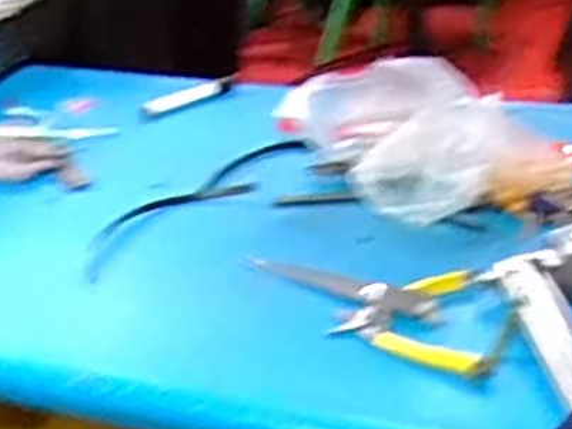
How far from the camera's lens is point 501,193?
0.87 m

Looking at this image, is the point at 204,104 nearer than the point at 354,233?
No

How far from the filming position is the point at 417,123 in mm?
847

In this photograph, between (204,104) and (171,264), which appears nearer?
(171,264)

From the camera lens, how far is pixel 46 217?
0.98 meters

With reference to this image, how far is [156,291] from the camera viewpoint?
0.91m

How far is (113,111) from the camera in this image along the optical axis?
1.13 metres

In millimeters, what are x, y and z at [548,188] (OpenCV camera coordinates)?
(261, -25, 873)

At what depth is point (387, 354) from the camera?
67.8 cm

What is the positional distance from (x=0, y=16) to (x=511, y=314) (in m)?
0.84

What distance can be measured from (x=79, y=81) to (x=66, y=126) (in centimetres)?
16.1

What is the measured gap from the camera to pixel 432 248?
82.9cm

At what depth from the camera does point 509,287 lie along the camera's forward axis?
28.28 inches

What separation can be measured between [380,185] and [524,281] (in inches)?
7.19

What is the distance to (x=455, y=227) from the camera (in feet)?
2.79

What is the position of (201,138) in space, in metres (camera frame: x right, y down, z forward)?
(-0.104, -0.093, 1.070)

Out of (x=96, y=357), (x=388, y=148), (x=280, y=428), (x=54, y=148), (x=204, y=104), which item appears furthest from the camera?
(x=204, y=104)

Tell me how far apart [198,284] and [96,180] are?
7.36 inches

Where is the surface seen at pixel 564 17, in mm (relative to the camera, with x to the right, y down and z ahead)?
(867, -613, 2745)

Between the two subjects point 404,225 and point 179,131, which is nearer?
point 404,225

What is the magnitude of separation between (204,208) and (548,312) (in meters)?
0.38

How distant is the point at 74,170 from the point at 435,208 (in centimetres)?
41.6

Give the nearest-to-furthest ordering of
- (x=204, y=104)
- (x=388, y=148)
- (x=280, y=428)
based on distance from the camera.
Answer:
1. (x=280, y=428)
2. (x=388, y=148)
3. (x=204, y=104)
